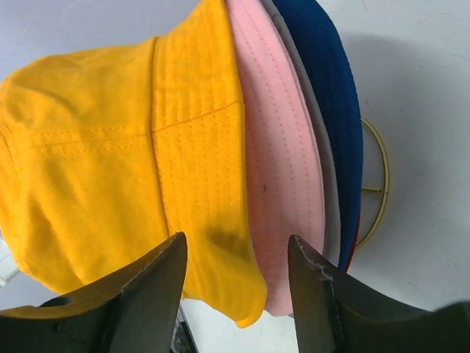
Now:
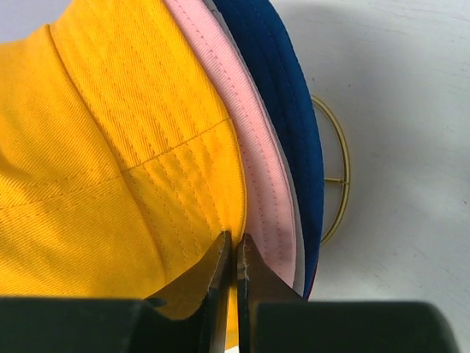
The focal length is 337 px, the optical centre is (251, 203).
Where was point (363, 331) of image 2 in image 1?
on the gripper
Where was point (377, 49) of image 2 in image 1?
[430, 81]
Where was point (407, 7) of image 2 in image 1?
[461, 47]
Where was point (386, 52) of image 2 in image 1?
[438, 84]
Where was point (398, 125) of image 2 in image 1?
[443, 149]
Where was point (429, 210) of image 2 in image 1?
[465, 226]
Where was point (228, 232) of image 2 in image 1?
moved
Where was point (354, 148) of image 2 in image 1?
[400, 166]
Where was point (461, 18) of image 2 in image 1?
out of view
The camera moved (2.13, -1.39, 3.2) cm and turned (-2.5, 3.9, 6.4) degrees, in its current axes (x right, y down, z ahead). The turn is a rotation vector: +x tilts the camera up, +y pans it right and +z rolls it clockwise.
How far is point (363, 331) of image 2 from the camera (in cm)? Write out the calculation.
In image 1: it moves with the camera, so can't triangulate
Depth by eye ≈ 3.1 cm
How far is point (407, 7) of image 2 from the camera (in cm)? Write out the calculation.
In image 1: (461, 47)
Lens distortion: small
Corrected for the turn = (461, 47) rotated by (2.5, -3.9, -6.4) degrees = (416, 14)
Shift in x = 416 - 407 = 9 px, too small to triangulate
Depth by eye ≈ 19.4 cm
